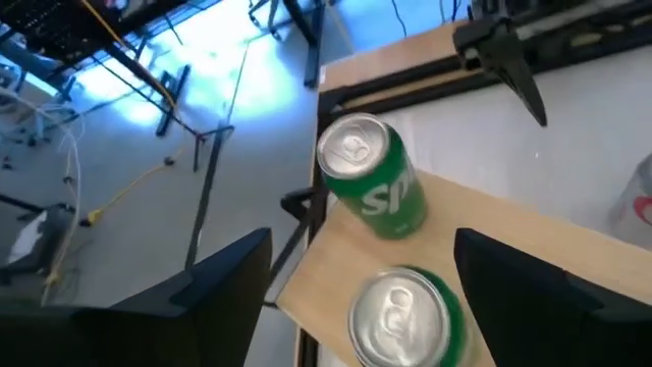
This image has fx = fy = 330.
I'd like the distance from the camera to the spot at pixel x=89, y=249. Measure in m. 2.313 meters
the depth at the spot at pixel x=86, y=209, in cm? 258.0 centimeters
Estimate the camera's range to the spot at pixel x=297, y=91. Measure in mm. 2020 millimeters
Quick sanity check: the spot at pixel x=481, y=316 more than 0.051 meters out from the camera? Yep
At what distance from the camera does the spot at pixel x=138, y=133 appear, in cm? 273.9 centimeters
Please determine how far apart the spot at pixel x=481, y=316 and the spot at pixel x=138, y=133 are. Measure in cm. 315.3 centimeters
